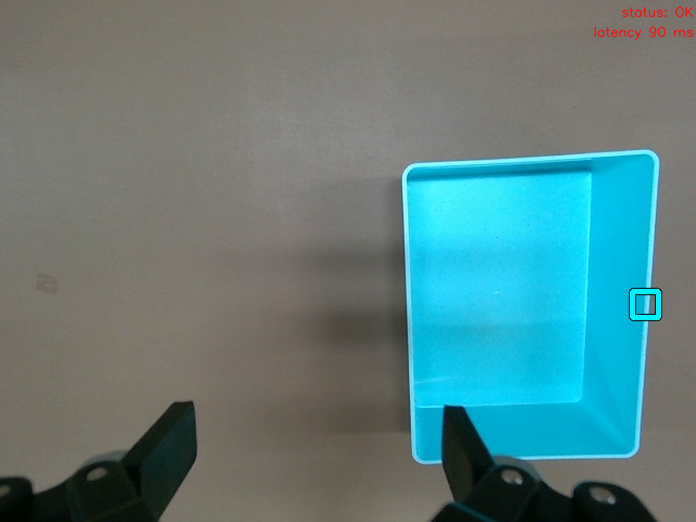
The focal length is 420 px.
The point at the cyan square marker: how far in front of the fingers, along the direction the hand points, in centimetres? 25.4 cm
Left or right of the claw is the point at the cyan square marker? right
